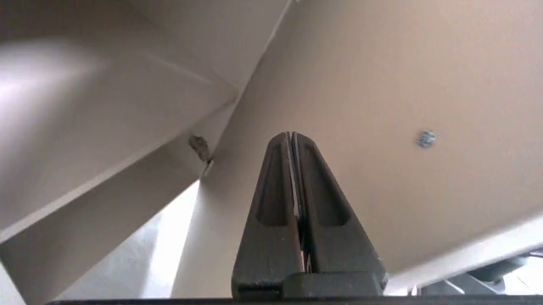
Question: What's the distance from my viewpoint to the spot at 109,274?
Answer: around 56.5 centimetres

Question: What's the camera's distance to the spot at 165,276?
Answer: around 61.4 centimetres

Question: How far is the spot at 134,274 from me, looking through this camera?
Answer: around 58.5 centimetres

